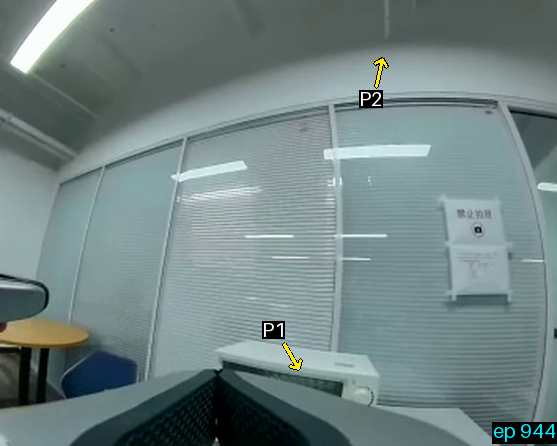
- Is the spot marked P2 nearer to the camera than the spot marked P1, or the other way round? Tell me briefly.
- The spot marked P1, I think.
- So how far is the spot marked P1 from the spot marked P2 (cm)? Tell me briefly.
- Straight line: 189 cm.
